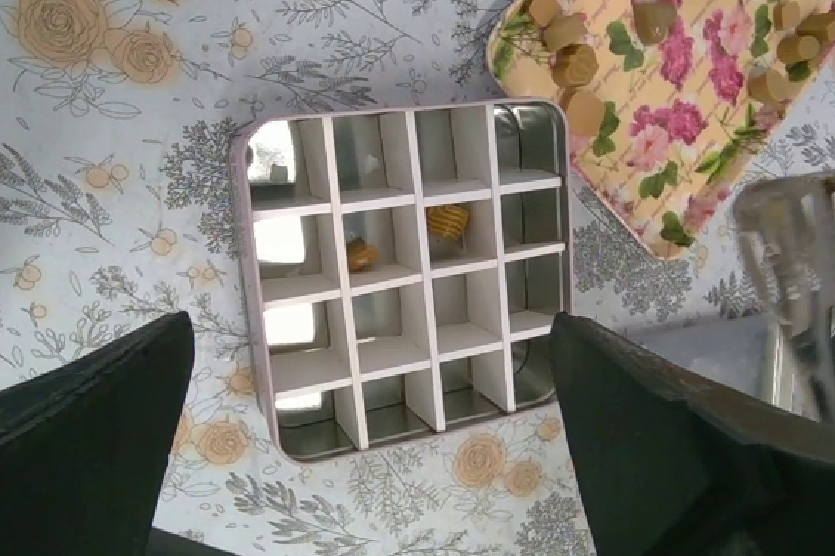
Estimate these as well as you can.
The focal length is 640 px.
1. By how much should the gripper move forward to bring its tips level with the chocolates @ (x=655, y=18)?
About 299 millimeters.
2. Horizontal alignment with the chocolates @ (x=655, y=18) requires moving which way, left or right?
Right.
